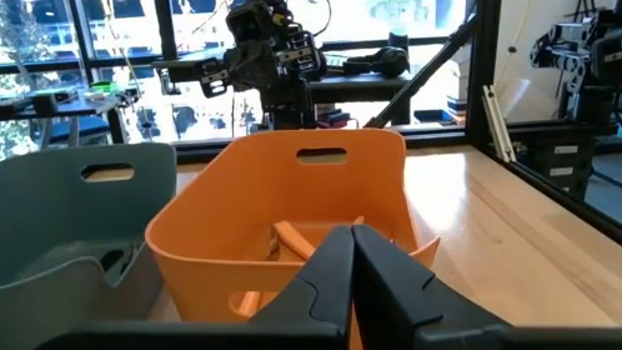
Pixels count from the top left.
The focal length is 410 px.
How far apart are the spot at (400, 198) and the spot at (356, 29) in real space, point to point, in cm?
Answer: About 308.6 centimetres.
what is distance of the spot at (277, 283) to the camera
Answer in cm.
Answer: Roughly 22.6 centimetres from the viewpoint.
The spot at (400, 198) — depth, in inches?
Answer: It's 16.3 inches away.
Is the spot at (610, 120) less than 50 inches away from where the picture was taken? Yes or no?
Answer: yes
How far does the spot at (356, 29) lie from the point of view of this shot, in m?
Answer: 3.244 metres or so.
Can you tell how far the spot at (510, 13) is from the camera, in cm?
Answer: About 310.0 centimetres from the camera.
